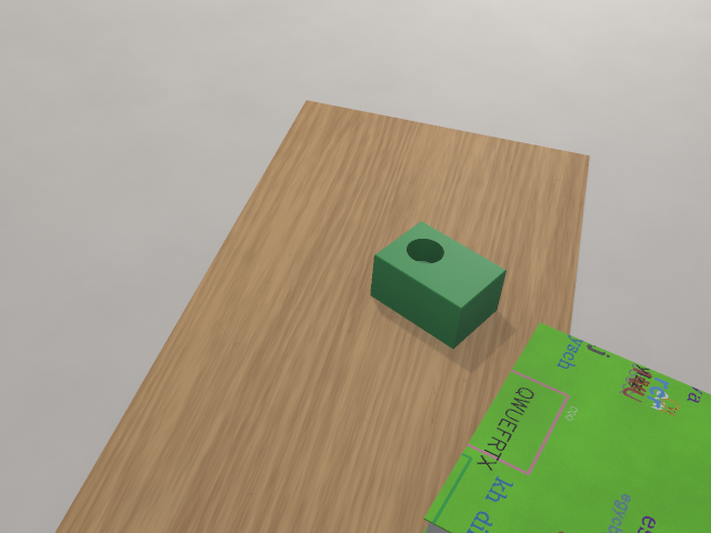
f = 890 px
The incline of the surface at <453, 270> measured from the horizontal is 0 degrees.
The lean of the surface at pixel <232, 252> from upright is 90 degrees.
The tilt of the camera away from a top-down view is 48 degrees.
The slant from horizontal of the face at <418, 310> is 90 degrees.
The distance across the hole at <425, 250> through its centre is 22 mm.
